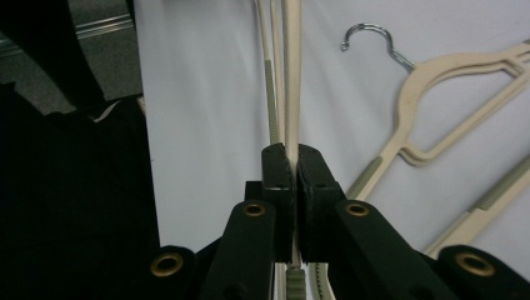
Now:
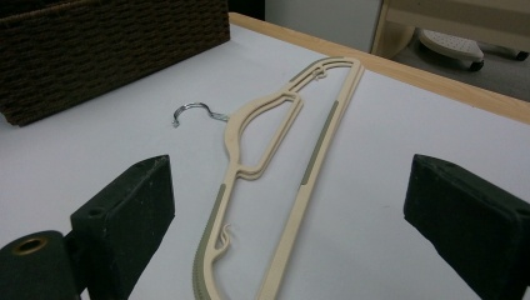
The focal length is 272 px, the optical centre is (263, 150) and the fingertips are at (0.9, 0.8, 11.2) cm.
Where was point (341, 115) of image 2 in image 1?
out of view
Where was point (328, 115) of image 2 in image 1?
out of view
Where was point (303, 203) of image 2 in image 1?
[473, 231]
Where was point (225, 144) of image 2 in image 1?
[398, 103]
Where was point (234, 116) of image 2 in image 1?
[422, 68]
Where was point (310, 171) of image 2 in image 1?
[499, 197]
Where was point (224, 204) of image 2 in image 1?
[373, 182]
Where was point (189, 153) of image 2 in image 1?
[349, 93]
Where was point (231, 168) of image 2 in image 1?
[396, 140]
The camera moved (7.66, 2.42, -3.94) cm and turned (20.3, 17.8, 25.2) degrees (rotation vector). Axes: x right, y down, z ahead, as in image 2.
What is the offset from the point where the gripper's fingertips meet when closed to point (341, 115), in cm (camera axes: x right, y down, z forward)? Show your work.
Same point in image 1: out of view, so can't triangulate
Depth by eye ≈ 34.4 cm
Right of the camera = (x - centre x) * depth / focal length = (341 - 263) * 34.4 / 272 = 9.9 cm
Down from the camera = (y - centre y) * depth / focal length = (115 - 150) * 34.4 / 272 = -4.4 cm
From the fingertips = (right, down, depth) - fingertips = (9.9, -4.4, 34.4) - (0.9, 0.8, 11.2) = (9.0, -5.2, 23.2) cm
Between the fingers? no
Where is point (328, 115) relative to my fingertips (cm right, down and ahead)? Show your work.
Same point in image 1: out of view, so can't triangulate
Depth by eye ≈ 33.6 cm
Right of the camera = (x - centre x) * depth / focal length = (328 - 263) * 33.6 / 272 = 8.0 cm
Down from the camera = (y - centre y) * depth / focal length = (115 - 150) * 33.6 / 272 = -4.3 cm
From the fingertips = (right, down, depth) - fingertips = (8.0, -4.3, 33.6) - (0.9, 0.8, 11.2) = (7.1, -5.1, 22.4) cm
Between the fingers? no
